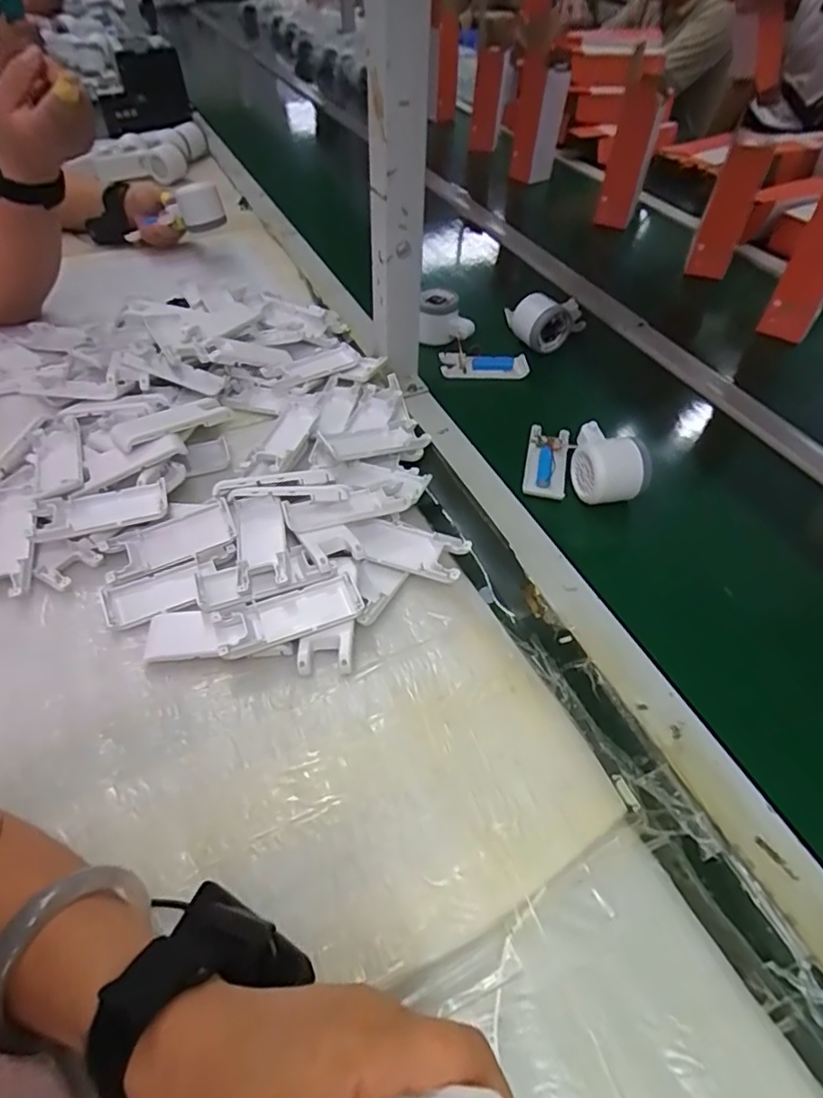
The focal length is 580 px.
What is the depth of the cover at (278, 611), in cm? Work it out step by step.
Opposite edges: (215, 638), (359, 592)
Real span ≈ 11.1 cm
Span in pixels = √((359 - 215)² + (638 - 592)²) = 151 px
Depth = focal length × real span / span in pixels = 580 × 11.1 / 151 = 42.6 cm
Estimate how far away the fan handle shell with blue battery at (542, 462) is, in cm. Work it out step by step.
Opposite edges: (561, 429), (551, 500)
Real span ≈ 7.1 cm
Span in pixels = √((561 - 551)² + (500 - 429)²) = 72 px
Depth = focal length × real span / span in pixels = 580 × 7.1 / 72 = 57.2 cm
